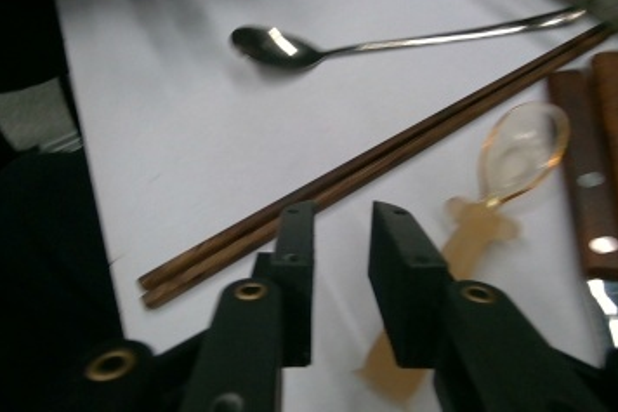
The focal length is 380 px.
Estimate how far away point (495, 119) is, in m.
0.172
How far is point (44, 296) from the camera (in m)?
0.247
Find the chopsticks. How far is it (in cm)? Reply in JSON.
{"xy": [355, 179], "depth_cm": 16.3}
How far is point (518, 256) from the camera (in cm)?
13.9
